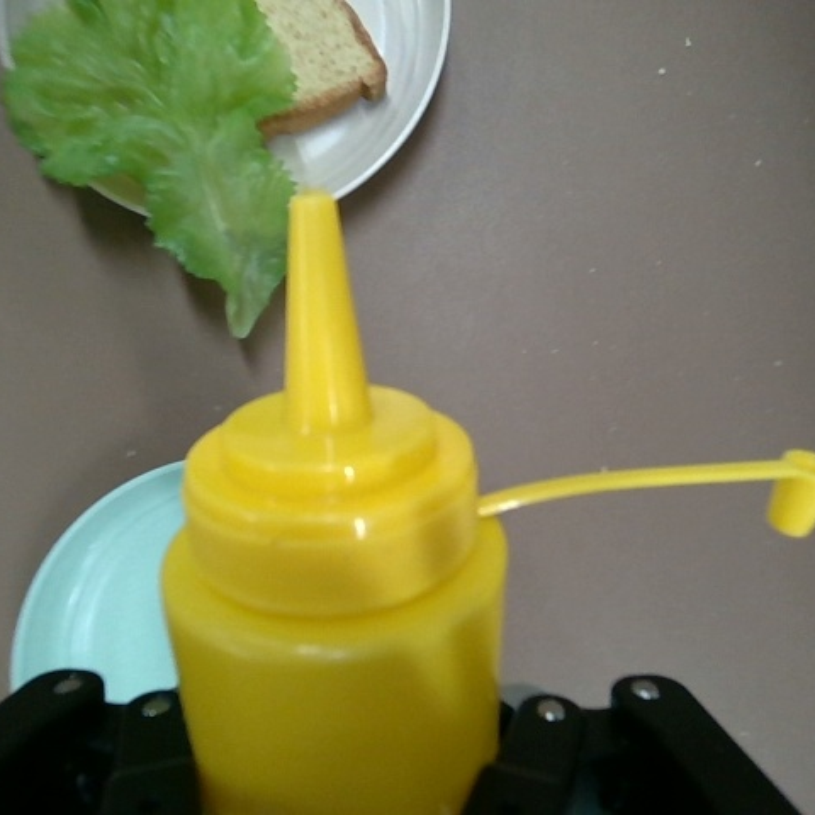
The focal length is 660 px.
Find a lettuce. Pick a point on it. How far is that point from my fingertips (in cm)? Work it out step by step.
Where the fingertips would meet: at (373, 649), depth ≈ 16.4 cm
Lettuce: at (157, 102), depth ≈ 27.0 cm
Ahead = object depth - fingertip depth = 27.0 - 16.4 = 10.6 cm
Right of the fingertips ≈ -9.7 cm
Down from the fingertips ≈ -18.7 cm
Straight-line distance = √(ahead² + right² + down²) = √(10.6² + (-9.7)² + (-18.7)²) = 23.6 cm
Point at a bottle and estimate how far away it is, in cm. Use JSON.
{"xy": [330, 578], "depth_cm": 7.2}
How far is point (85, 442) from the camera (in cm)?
31.4
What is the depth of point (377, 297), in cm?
31.7
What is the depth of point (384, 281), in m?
0.316
